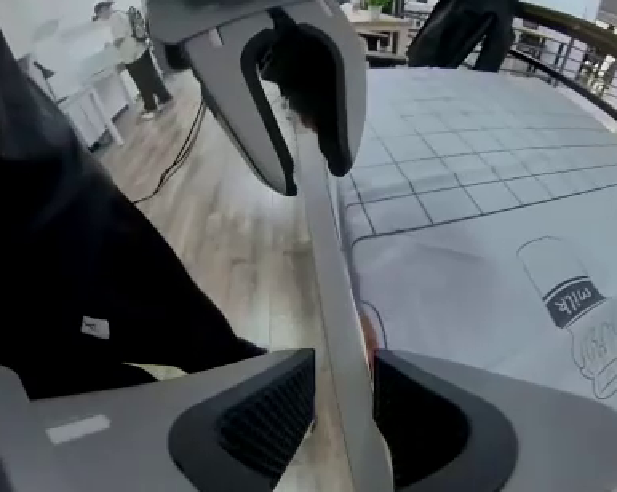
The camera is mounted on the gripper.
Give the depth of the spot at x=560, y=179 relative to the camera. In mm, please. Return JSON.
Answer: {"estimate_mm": 242}
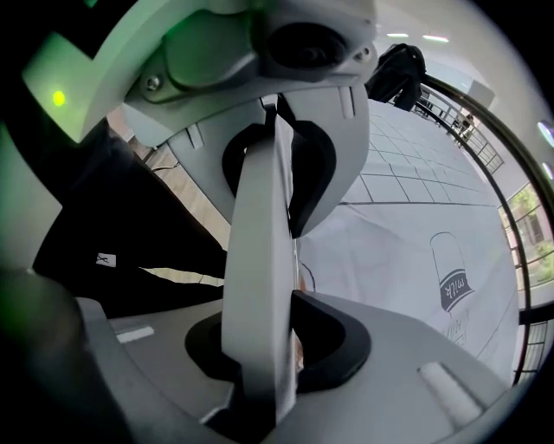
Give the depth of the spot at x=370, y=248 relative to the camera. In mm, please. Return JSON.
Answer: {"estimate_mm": 121}
